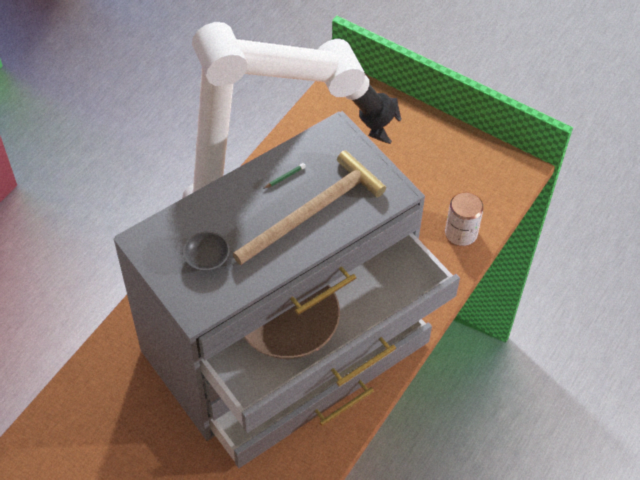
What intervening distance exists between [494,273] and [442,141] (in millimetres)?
574

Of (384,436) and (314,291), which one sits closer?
(314,291)

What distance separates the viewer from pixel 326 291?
2034 millimetres

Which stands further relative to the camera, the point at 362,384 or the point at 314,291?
the point at 362,384

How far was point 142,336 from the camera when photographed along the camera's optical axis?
2288mm

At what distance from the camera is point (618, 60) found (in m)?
4.033

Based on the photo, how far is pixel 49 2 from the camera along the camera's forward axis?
4161 mm

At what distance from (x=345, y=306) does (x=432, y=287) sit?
0.170 metres

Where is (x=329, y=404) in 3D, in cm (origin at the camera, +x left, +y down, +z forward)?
(-1.9, 33.3, 229.0)

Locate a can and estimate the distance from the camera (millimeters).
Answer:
(464, 218), 2461 millimeters

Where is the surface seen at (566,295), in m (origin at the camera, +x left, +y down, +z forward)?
(-0.757, 0.171, 3.475)

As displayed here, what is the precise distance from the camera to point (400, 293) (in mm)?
2173

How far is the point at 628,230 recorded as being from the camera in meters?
3.615

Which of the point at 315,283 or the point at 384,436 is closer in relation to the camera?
the point at 315,283

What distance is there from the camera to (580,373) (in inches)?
130.83

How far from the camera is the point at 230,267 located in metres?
2.011

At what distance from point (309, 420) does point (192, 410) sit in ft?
0.778

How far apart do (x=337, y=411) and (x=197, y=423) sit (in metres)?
0.281

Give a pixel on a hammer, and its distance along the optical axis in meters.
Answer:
[314, 205], 2.061 meters
